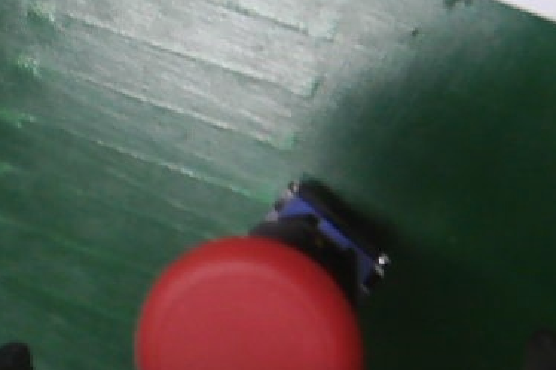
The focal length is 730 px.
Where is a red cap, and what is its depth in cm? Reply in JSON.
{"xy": [247, 332], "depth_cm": 11.1}
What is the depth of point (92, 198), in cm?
19.9
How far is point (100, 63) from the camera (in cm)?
19.5
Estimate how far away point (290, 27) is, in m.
0.186
